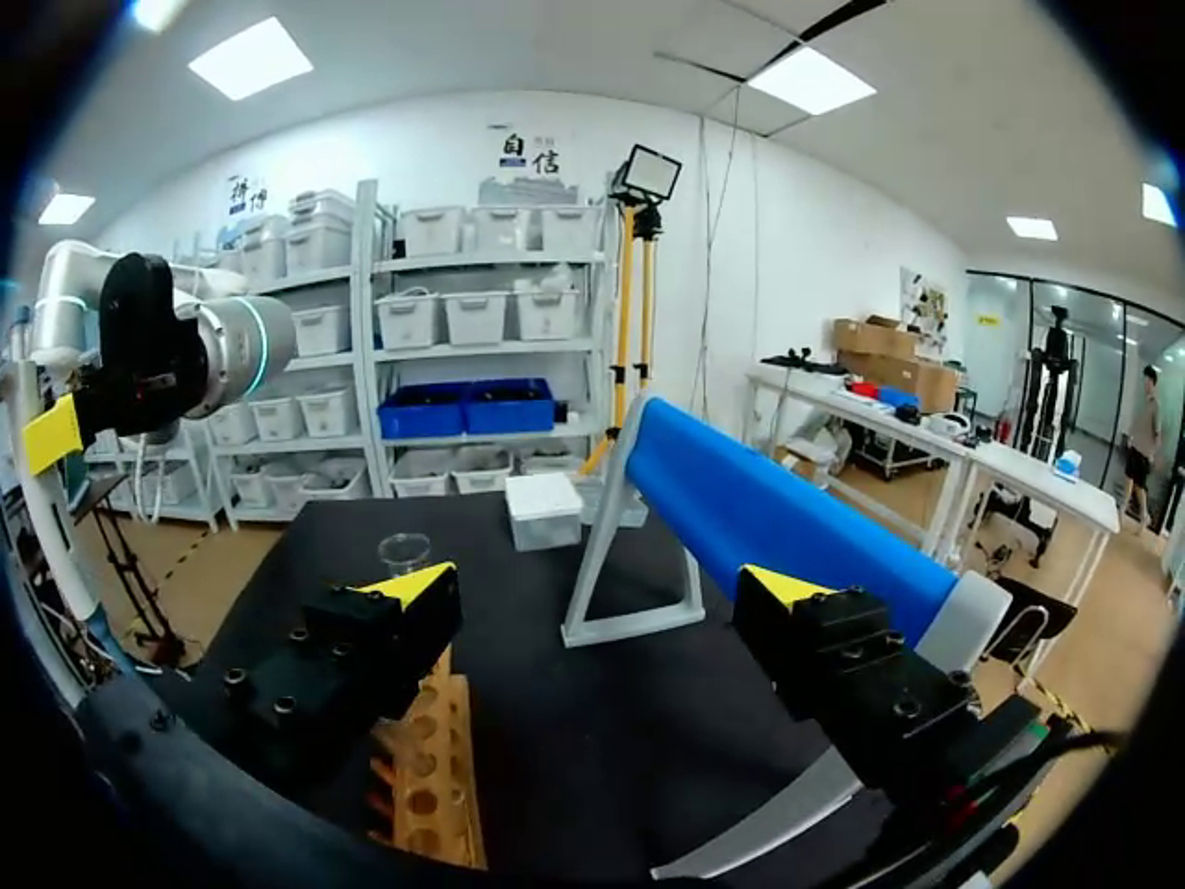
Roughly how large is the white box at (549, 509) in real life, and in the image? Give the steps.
True span ≈ 10.7 cm
Edge pixels: (509, 516), (582, 505)
Span in pixels = √((582 − 509)² + (516 − 505)²) = 74 px
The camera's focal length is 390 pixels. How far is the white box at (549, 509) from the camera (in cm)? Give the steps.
Distance = focal length × true span ÷ span in pixels = 390 × 10.7 ÷ 74 = 56.4 cm
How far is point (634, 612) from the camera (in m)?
0.43
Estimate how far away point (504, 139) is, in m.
1.83
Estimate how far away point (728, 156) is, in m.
2.19
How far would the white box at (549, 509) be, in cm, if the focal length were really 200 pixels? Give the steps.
Distance = focal length × true span ÷ span in pixels = 200 × 10.7 ÷ 74 = 28.9 cm
